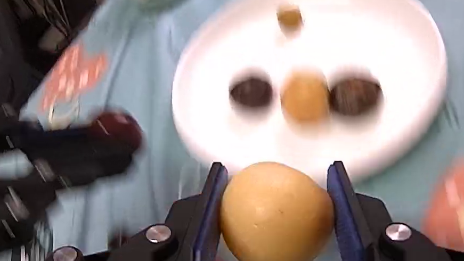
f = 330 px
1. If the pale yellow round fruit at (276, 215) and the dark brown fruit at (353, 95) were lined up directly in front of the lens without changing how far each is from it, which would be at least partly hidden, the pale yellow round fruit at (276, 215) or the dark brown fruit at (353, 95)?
The dark brown fruit
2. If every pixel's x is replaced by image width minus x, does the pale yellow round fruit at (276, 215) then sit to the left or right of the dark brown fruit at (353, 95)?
Right
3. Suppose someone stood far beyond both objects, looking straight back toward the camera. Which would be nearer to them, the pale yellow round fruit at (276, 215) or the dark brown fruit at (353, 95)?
The dark brown fruit
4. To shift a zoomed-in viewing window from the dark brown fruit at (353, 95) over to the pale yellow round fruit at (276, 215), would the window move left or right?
Left
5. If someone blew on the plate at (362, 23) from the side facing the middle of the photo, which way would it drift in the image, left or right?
Right
